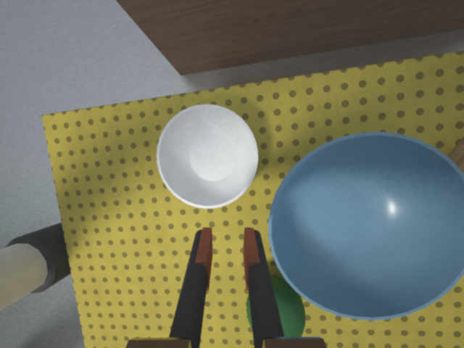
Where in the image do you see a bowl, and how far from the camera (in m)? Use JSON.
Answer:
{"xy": [206, 156], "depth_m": 0.223}

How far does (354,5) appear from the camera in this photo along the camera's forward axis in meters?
0.528

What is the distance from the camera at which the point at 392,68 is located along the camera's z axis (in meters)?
0.194

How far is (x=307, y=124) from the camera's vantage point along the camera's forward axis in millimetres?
209

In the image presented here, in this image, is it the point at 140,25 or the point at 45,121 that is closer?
the point at 45,121

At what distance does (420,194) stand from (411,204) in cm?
1.4

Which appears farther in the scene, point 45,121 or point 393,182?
point 45,121

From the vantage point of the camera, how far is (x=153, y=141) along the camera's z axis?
0.766 ft

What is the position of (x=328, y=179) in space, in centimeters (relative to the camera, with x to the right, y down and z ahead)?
(11.7, 0.7, 20.8)

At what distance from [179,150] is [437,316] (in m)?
0.384

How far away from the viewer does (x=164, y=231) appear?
244 mm

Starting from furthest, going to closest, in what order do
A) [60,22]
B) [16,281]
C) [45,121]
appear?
[60,22] → [45,121] → [16,281]

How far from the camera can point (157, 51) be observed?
84.5 cm

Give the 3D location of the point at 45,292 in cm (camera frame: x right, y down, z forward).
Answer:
(-115.8, 73.5, 106.3)

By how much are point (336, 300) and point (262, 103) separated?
0.760 feet

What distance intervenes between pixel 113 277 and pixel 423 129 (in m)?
0.455

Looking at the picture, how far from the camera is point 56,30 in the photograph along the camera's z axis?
2.934 feet

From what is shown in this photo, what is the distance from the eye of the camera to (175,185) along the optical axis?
0.207 m
